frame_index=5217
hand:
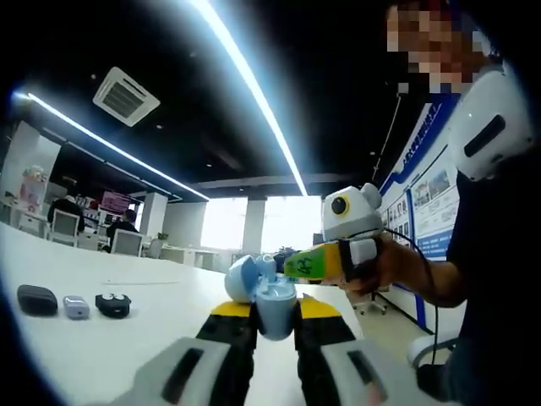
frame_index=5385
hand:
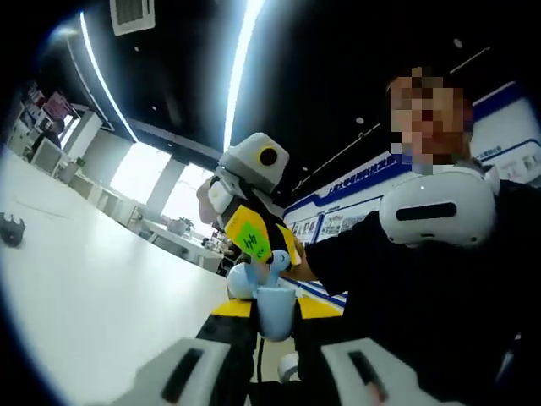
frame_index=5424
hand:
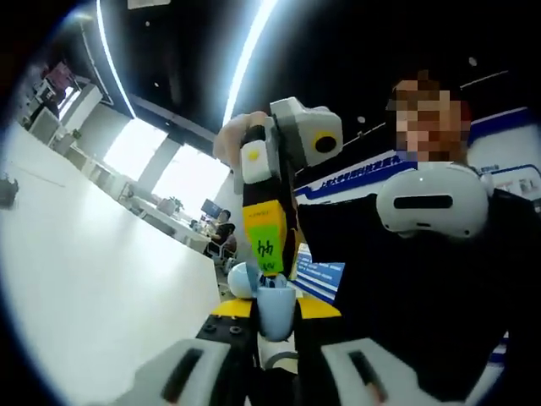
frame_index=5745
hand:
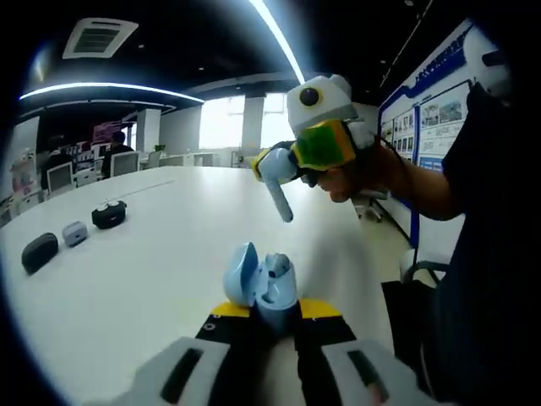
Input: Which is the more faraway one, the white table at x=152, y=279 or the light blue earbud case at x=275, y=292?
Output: the white table
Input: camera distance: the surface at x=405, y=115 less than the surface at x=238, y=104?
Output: yes
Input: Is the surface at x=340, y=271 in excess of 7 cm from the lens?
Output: yes
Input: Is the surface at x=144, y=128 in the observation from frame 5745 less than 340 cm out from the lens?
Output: no
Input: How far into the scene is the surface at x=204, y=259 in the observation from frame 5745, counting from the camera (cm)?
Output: 17.1 cm
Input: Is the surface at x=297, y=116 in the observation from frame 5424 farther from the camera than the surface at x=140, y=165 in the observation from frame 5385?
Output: no
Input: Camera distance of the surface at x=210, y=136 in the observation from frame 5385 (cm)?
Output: 342.3 cm
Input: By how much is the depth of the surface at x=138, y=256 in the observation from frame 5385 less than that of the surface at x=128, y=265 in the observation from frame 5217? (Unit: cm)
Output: 14.0 cm
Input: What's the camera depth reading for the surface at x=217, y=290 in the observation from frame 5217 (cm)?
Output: 53.9 cm
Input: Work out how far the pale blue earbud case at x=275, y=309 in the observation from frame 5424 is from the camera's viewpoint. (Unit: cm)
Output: 9.0 cm
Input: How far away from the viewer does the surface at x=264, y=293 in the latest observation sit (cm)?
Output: 8.6 cm
